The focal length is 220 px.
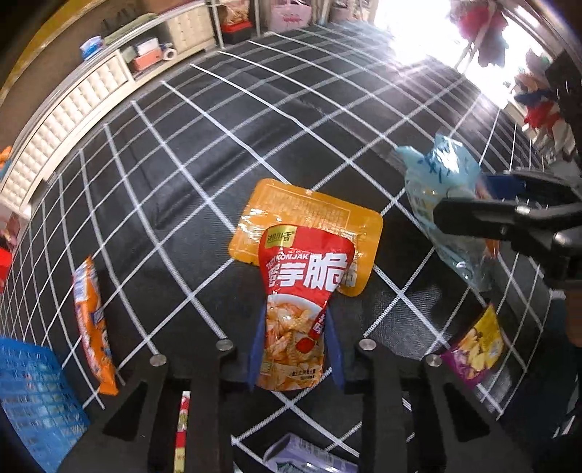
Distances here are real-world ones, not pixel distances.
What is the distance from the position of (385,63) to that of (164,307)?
0.388 m

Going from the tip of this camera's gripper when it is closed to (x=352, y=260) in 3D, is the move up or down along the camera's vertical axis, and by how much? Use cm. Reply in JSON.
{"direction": "up", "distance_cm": 2.6}

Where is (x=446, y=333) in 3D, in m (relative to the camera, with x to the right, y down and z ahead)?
(0.108, 0.063, 0.123)

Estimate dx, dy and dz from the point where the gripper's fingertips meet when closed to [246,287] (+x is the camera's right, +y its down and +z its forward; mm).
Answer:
(-29, -8, 2)

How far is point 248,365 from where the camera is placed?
0.230 feet

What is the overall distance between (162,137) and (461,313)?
301 millimetres

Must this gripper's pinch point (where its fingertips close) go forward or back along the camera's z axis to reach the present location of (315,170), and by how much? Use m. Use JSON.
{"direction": "forward", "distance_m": 0.028}

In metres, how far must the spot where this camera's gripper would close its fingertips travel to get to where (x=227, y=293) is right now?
0.041

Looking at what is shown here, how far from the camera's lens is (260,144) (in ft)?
0.545

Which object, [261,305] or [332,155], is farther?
[332,155]

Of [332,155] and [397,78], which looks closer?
[332,155]

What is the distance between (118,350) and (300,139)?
0.727 feet

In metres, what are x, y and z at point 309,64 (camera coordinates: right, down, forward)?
(0.019, -0.221, 0.210)

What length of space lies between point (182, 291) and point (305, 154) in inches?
5.24

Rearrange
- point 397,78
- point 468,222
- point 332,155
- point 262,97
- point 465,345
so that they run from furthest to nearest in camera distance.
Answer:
point 397,78 → point 262,97 → point 332,155 → point 465,345 → point 468,222

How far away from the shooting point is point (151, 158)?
0.539ft

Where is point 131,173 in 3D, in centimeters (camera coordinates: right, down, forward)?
(-15.2, -6.6, 16.0)

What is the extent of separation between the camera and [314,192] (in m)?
0.148

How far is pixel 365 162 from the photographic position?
16.2cm

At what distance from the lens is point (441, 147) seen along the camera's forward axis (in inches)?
3.37

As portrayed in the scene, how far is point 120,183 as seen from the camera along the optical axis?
0.515 feet

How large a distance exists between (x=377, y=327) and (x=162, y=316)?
14.0 centimetres

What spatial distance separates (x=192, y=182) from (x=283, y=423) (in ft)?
0.597

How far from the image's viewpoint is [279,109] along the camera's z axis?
0.591ft

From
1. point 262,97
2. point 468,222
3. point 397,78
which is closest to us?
point 468,222

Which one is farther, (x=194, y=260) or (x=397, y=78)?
(x=397, y=78)

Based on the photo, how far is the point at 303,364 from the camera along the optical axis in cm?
9.9
